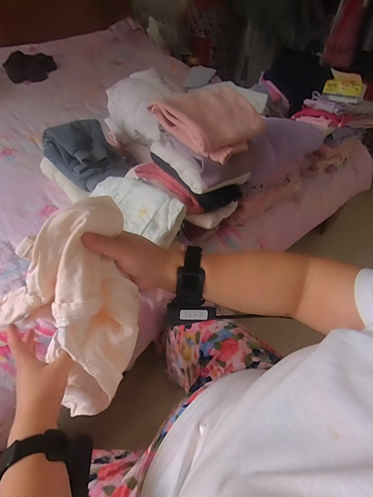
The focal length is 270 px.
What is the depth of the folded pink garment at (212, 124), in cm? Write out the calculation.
Opposite edges: (158, 100), (226, 162)
Physical size: about 20.9 cm
Size in the image = sqrt((226 - 158)^2 + (162 - 100)^2) = 92 px
Distance = focal length * physical size / size in the image = 270 * 20.9 / 92 = 61.3 cm
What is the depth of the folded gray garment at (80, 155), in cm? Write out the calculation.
Opposite edges: (48, 127), (92, 191)
Physical size: about 24.1 cm
Size in the image = sqrt((92 - 48)^2 + (191 - 127)^2) = 78 px
Distance = focal length * physical size / size in the image = 270 * 24.1 / 78 = 83.4 cm
